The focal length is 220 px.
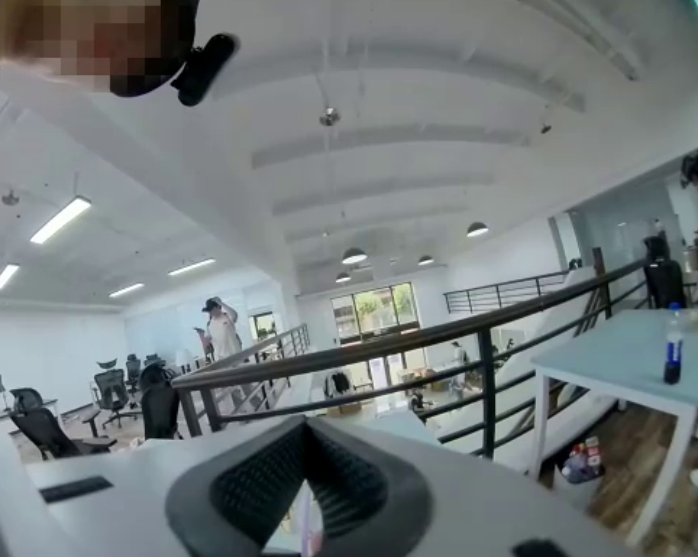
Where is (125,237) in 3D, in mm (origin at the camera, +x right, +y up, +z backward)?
(-4599, 1061, -3221)

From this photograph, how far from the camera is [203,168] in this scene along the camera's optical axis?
1.500m

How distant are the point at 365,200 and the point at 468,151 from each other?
2.564 metres

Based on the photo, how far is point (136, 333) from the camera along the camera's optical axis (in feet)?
13.540

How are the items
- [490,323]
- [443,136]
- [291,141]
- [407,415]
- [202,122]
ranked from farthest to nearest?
[443,136] → [291,141] → [202,122] → [490,323] → [407,415]

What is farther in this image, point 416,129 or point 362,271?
point 362,271

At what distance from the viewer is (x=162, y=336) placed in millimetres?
4292

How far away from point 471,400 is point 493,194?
276.26 inches

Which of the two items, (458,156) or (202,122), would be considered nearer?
(202,122)

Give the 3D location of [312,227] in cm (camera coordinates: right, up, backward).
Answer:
(-100.5, 142.8, -605.0)

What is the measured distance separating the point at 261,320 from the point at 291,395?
2.972 metres

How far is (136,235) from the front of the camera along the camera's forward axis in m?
3.351

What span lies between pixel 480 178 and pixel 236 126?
19.324 ft

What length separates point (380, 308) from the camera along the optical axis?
747.2cm

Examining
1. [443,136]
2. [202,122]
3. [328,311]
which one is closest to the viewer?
[202,122]

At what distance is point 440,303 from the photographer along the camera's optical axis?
7.733 meters

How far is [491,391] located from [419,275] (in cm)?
722.8

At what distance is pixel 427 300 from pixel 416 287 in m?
0.621

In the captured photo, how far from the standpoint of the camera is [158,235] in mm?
3754

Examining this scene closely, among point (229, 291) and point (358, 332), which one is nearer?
point (229, 291)

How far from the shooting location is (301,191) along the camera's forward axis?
14.782ft

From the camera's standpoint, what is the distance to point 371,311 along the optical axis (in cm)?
741.4

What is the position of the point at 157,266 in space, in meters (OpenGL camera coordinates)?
(-5.103, 0.491, -4.609)
